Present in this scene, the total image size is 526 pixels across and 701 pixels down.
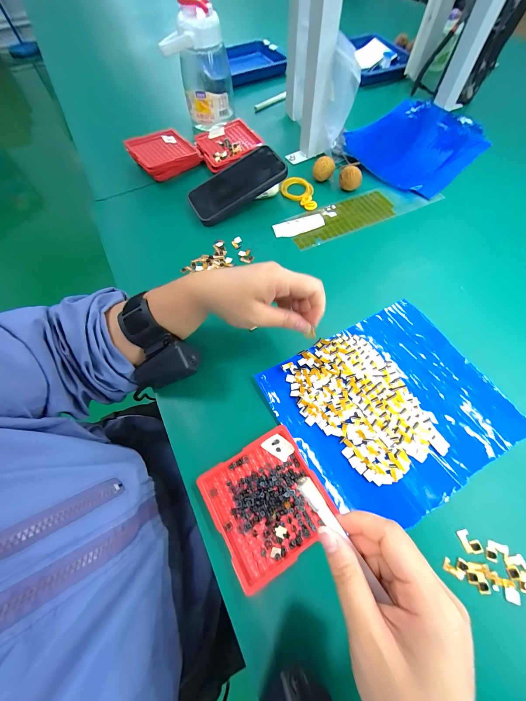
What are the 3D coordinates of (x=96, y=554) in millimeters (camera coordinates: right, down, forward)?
(-121, 148, 186)

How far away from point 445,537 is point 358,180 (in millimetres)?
493

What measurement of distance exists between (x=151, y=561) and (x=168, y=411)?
133 mm

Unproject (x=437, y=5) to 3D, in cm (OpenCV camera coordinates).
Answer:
(33.9, -66.7, 49.6)

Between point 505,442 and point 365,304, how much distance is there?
9.28 inches

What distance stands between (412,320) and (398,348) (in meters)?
0.049

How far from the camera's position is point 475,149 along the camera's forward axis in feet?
1.593

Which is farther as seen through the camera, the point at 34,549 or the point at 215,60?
the point at 215,60

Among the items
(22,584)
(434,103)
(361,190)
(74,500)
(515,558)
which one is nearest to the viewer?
(22,584)

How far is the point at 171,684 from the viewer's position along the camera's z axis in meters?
0.215

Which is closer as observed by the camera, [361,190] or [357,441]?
[357,441]

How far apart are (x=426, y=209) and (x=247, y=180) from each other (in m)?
0.296

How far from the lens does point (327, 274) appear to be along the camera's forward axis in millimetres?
407

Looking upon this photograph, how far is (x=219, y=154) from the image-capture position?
1.489 feet

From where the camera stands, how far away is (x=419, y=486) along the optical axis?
0.245 m

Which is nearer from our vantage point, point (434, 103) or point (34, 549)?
point (34, 549)

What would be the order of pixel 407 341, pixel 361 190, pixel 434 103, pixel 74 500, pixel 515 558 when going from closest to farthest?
pixel 74 500 → pixel 515 558 → pixel 407 341 → pixel 361 190 → pixel 434 103

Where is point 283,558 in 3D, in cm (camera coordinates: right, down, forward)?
(1.8, 17.8, 21.9)

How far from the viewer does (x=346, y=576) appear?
154 millimetres

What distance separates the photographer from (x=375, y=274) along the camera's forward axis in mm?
395

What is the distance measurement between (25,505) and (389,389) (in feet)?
1.074

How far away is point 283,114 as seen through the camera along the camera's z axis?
0.549m

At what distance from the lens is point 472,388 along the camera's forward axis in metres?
0.286
